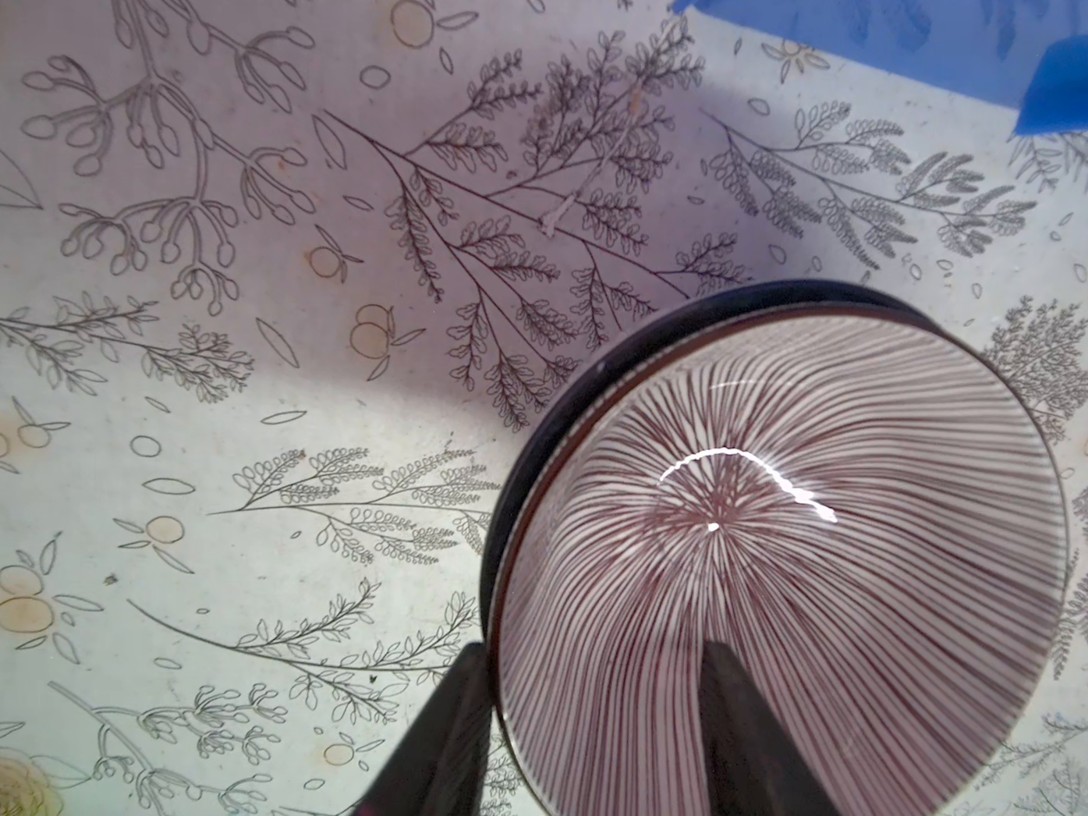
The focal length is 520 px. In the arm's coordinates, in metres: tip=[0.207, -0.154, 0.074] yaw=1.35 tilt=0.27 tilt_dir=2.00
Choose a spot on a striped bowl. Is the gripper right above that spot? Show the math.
Striped bowl: at (806, 529)
Where the gripper would land: (567, 566)
Error right in the image ≈ 0.065 m
Error up in the image ≈ -0.002 m
Image right, in the arm's axes = (cos(yaw), sin(yaw)) = (cos(1.35), sin(1.35)) = (0.219, 0.976)
Image up, in the arm's axes = (-sin(yaw), cos(yaw)) = (-0.976, 0.219)
Move = error right × image right + error up × image up = 0.065 × (0.219, 0.976) + (-0.002) × (-0.976, 0.219) = (0.016, 0.063) m
Goal = tip + move = (0.207, -0.154) + (0.016, 0.063) = (0.223, -0.091) m
Distance to move = √(0.016² + 0.063²) = 0.065 m
Lined up (within 0.02 m)? 0.065 ≥ 0.02, so no
